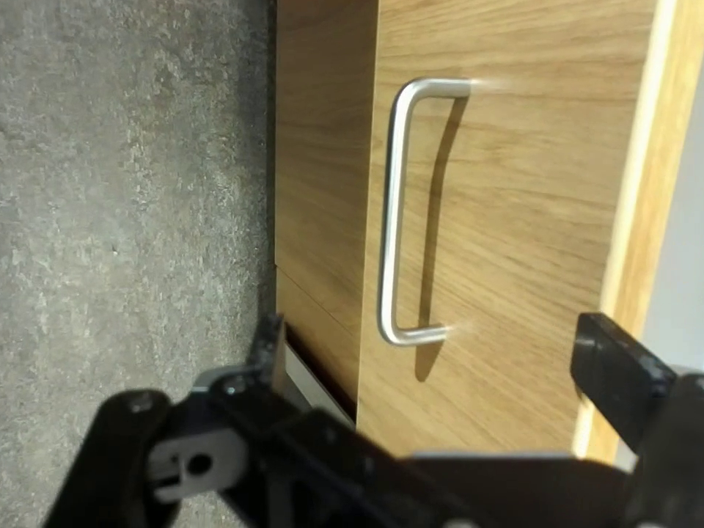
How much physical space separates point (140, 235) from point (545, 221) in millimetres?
829

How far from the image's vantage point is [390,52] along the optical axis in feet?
0.850

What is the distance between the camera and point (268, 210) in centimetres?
98.0

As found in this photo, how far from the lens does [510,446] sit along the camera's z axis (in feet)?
0.706

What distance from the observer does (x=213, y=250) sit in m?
0.956

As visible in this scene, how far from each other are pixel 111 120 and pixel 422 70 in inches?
28.99

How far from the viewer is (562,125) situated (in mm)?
173

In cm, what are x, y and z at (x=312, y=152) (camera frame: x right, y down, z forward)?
(-5.3, -14.7, 70.6)

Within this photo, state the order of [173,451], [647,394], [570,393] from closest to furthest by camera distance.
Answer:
[173,451] → [647,394] → [570,393]

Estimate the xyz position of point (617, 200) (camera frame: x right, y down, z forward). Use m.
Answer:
(0.075, -0.018, 0.158)

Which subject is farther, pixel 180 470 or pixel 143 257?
pixel 143 257

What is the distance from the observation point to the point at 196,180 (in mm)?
912

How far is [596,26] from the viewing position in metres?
0.158

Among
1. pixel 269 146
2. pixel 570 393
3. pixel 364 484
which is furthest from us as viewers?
pixel 269 146

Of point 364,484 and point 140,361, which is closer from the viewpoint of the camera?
point 364,484

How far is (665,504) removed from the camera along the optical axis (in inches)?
3.02

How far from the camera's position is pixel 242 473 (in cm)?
11.6

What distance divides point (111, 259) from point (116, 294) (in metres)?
0.063

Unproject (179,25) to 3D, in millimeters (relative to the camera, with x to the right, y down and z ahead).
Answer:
(-273, -377, 836)

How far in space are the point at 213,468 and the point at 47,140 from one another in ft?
2.773

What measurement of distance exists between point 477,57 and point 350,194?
0.408m

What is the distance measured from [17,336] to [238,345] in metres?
0.375
